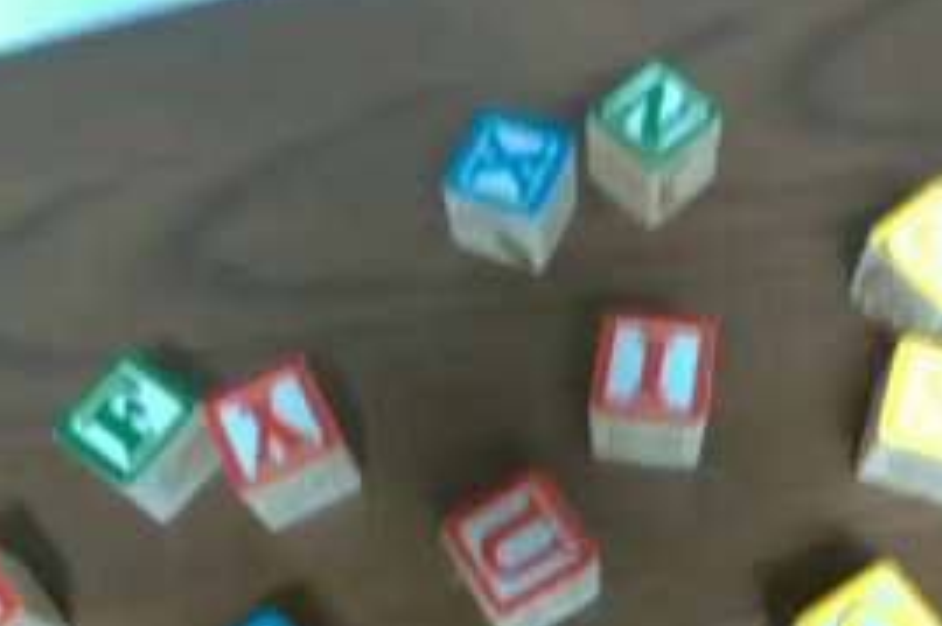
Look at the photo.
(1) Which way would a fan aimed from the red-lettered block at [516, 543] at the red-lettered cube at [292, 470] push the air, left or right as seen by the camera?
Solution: left
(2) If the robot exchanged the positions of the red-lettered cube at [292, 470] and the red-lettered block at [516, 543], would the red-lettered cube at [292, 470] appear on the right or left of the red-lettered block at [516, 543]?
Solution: right
